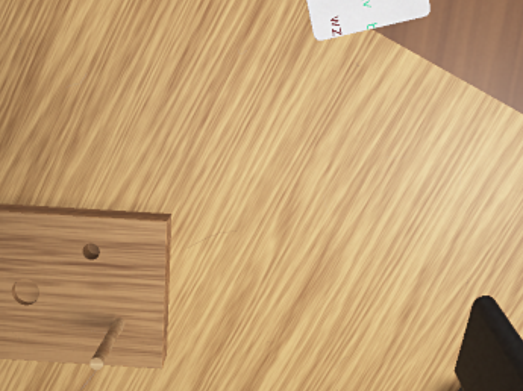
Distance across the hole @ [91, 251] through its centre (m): 0.008
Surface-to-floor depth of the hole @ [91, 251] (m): 0.007
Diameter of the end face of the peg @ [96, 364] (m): 0.006
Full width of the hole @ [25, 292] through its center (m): 0.013
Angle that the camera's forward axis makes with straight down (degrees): 14
